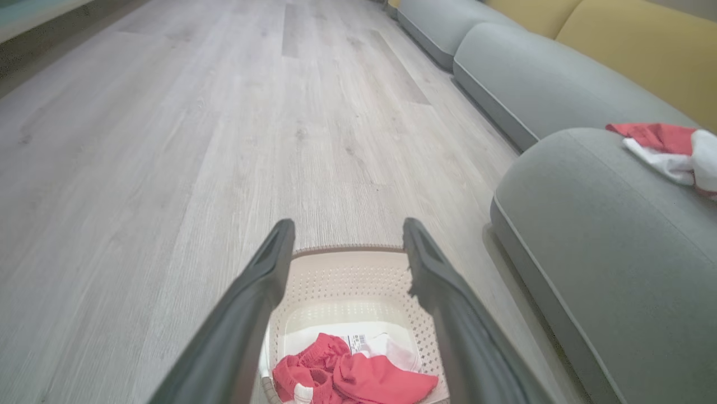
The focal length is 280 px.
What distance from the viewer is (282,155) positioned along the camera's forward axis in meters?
0.85

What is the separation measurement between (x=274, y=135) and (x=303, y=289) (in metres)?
0.59

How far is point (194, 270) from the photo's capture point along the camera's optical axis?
539 mm

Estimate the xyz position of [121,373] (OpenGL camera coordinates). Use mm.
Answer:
(-360, -279, -401)

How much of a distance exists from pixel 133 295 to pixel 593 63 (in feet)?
6.15

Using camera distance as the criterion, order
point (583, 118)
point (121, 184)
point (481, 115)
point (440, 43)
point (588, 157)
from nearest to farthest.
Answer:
point (588, 157) → point (121, 184) → point (583, 118) → point (481, 115) → point (440, 43)

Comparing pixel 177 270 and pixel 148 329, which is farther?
pixel 177 270

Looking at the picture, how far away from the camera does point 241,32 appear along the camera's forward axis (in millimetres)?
1545

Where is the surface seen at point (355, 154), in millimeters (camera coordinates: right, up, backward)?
(1, 135, -944)

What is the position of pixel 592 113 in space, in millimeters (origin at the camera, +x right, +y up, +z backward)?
(805, 269, -894)

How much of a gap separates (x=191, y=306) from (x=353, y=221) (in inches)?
15.55

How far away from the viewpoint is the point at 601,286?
0.46m

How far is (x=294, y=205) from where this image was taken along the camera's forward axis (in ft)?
2.35

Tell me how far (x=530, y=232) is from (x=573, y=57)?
109.9 centimetres

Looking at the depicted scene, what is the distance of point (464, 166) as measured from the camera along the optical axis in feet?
3.42

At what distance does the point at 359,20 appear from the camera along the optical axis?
96.28 inches

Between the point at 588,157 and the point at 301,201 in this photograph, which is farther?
the point at 301,201

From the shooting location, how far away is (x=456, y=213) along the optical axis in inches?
32.98

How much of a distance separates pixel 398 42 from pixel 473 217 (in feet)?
6.16

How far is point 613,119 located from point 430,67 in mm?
1259

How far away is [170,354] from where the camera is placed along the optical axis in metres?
0.43

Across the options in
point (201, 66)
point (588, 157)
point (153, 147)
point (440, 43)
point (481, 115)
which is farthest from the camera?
point (440, 43)
